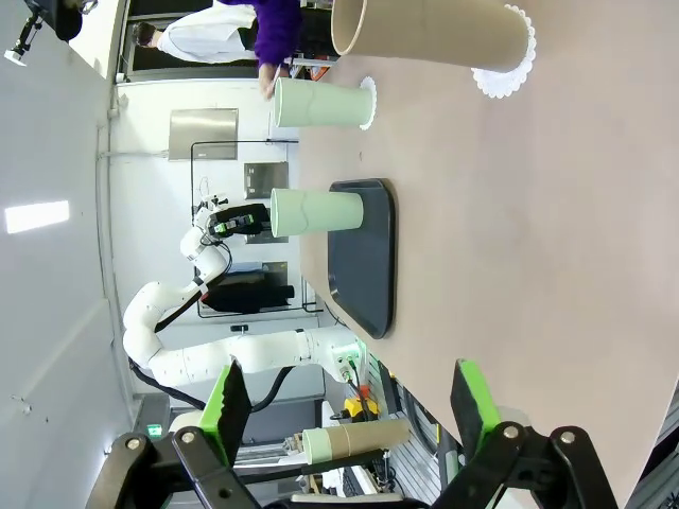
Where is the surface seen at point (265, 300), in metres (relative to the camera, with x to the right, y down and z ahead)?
(-0.879, 0.402, 4.455)

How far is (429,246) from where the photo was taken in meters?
0.48

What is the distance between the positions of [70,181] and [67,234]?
19.21 inches

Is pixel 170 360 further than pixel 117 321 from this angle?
No

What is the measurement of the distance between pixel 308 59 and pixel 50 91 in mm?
2149

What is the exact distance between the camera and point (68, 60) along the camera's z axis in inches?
92.26

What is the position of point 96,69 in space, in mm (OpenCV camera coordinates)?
(-2518, -2029, 3018)

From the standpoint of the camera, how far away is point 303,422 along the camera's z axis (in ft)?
17.33

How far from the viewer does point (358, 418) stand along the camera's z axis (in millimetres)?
1054

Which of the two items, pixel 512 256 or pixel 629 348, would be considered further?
pixel 512 256

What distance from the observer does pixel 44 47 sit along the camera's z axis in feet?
6.09

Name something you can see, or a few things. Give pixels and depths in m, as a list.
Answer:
- brown cup (430, 29): 0.241 m

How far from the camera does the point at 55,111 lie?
2324 millimetres

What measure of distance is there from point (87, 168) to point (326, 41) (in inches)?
105.61

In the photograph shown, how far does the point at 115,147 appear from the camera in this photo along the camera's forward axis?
3797 mm

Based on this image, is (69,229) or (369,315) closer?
(369,315)

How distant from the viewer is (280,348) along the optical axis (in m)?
1.09

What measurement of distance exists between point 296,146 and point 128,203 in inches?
82.36
